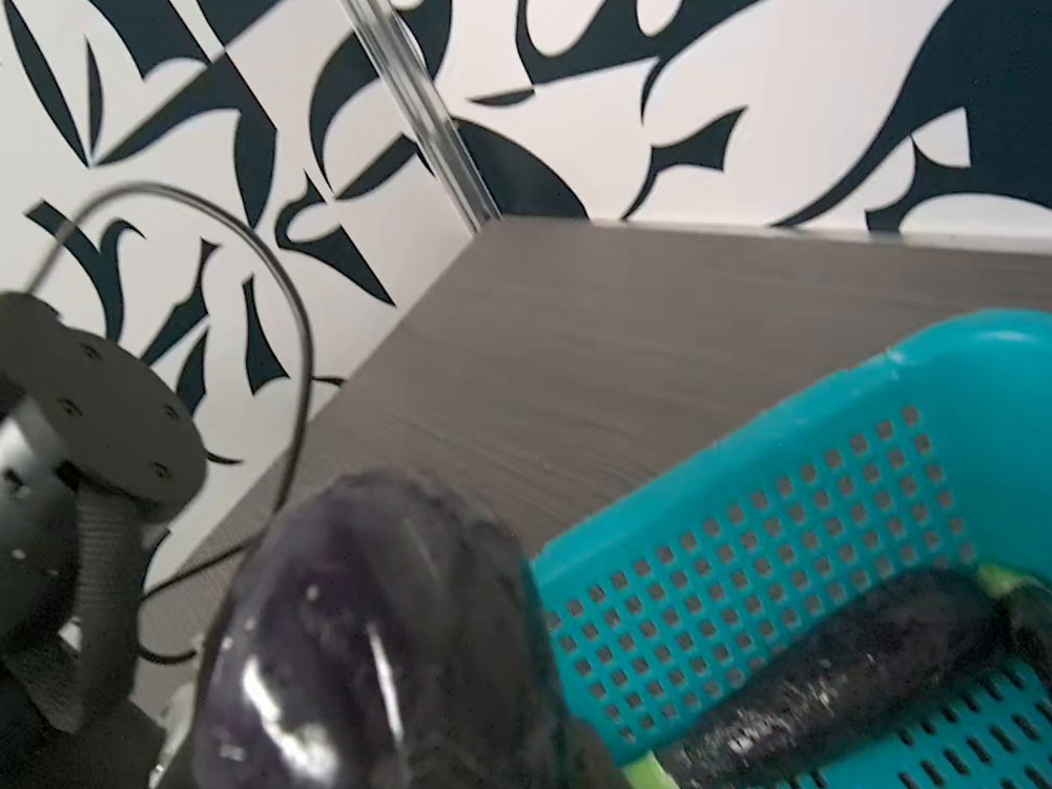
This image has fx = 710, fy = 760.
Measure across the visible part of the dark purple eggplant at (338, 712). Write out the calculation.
Actual size ≈ 3.7 cm
Edges: (198, 712), (566, 712)
Apparent size = 566 - 198 = 368 px
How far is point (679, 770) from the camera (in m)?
0.288
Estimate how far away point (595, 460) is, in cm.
46.6
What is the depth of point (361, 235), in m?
0.759
